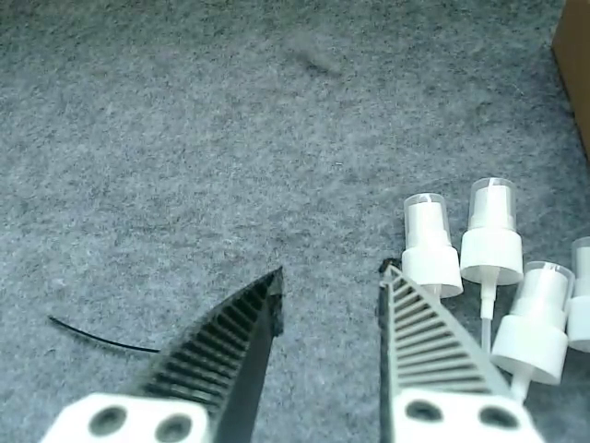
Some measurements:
Relative to the loose spray tops near column 430, row 244, how far back does the spot at pixel column 559, row 144 sit?
Answer:
2.6 centimeters
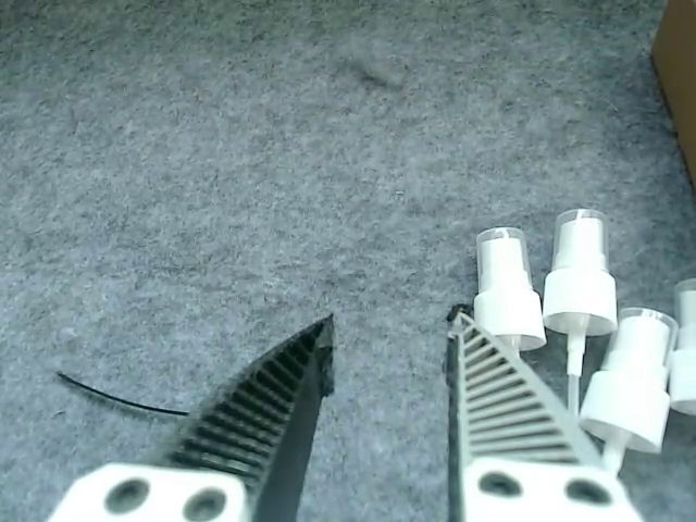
Relative to the spray tops near column 579, row 277, how far back does the spot at pixel column 156, row 27 sit?
Answer:
12.0 centimeters
